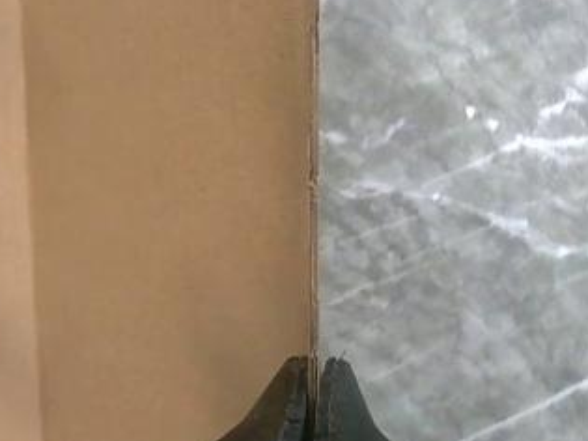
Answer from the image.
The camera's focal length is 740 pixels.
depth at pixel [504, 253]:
29 cm
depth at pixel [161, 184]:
19 cm
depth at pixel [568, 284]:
30 cm
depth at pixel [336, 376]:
13 cm
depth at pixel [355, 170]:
27 cm
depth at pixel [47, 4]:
23 cm
